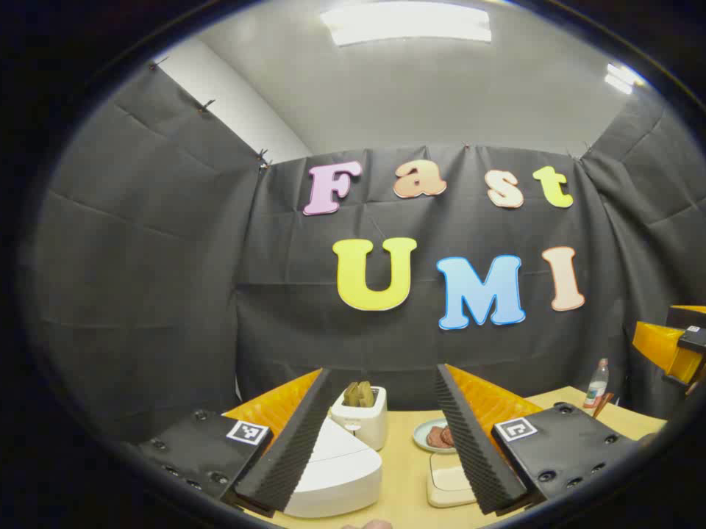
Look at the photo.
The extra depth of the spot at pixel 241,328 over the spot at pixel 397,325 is 18.4 centimeters.
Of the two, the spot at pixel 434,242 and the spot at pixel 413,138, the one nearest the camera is the spot at pixel 434,242.
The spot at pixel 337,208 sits 112.4 centimeters from the camera.
